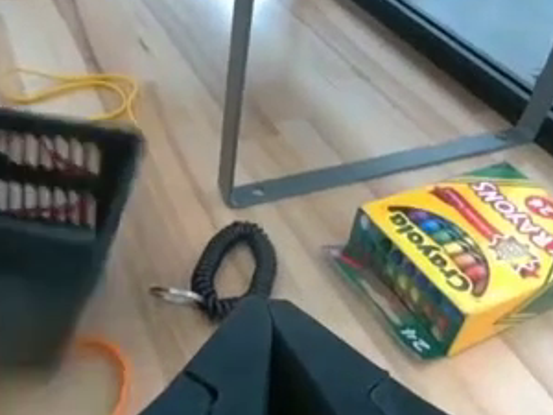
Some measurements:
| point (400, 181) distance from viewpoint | 34.7 centimeters |
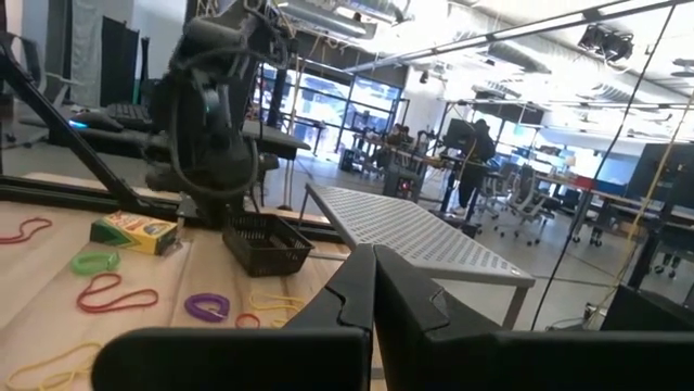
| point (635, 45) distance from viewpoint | 438.9 centimeters |
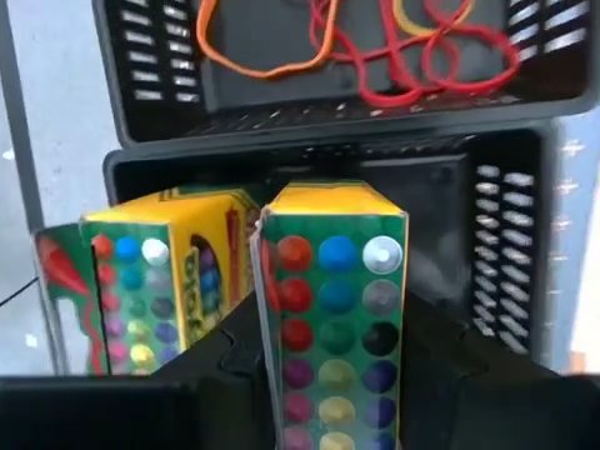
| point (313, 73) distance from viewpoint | 17.4 centimeters |
